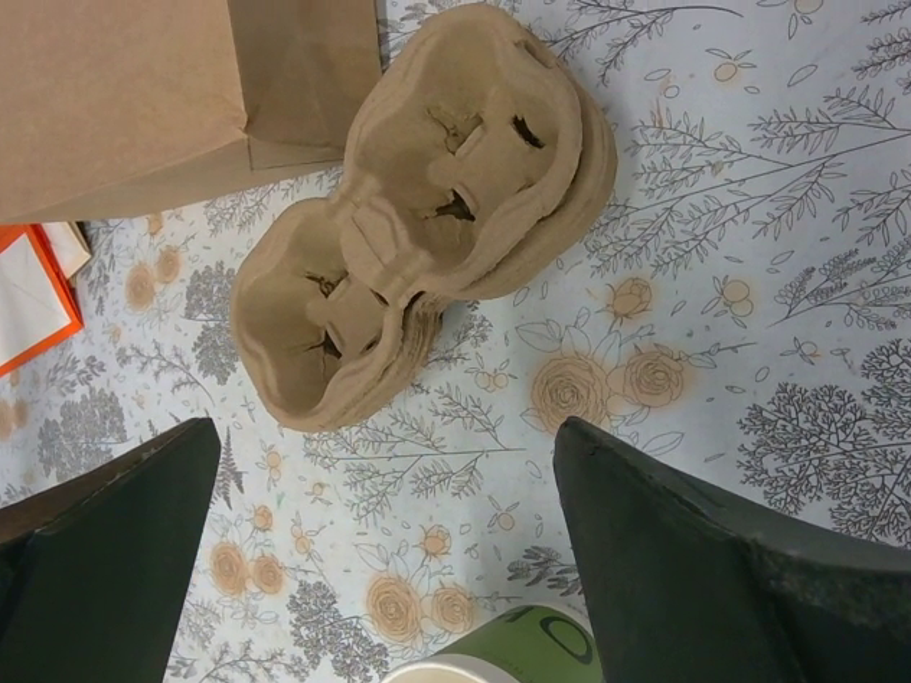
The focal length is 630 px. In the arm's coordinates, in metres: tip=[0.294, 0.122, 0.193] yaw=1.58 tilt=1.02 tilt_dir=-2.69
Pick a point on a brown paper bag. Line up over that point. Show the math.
Brown paper bag: pixel (157, 104)
Where the gripper would land: (610, 389)
Error right in the image: about -0.183 m
Error up in the image: about 0.143 m
Image right, in the arm's axes = (cos(yaw), sin(yaw)) = (cos(1.58), sin(1.58)) = (-0.009, 1.000)
Image up, in the arm's axes = (-sin(yaw), cos(yaw)) = (-1.000, -0.009)
Move = error right * image right + error up * image up = -0.183 * (-0.009, 1.000) + 0.143 * (-1.000, -0.009) = (-0.141, -0.184) m
Target = tip + move = (0.294, 0.122) + (-0.141, -0.184) = (0.153, -0.062) m
Distance to move = sqrt((-0.141)^2 + (-0.184)^2) = 0.232 m
Lined up before the move (within 0.02 m)? 0.232 >= 0.02, so no
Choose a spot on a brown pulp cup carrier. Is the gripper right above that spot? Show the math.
Brown pulp cup carrier: pixel (480, 164)
Where the gripper would land: (610, 389)
Error right in the image: about -0.048 m
Error up in the image: about 0.107 m
Image right, in the arm's axes = (cos(yaw), sin(yaw)) = (cos(1.58), sin(1.58)) = (-0.009, 1.000)
Image up, in the arm's axes = (-sin(yaw), cos(yaw)) = (-1.000, -0.009)
Move = error right * image right + error up * image up = -0.048 * (-0.009, 1.000) + 0.107 * (-1.000, -0.009) = (-0.107, -0.049) m
Target = tip + move = (0.294, 0.122) + (-0.107, -0.049) = (0.187, 0.073) m
Distance to move = sqrt((-0.107)^2 + (-0.049)^2) = 0.118 m
Lined up (within 0.02 m)? 0.118 >= 0.02, so no
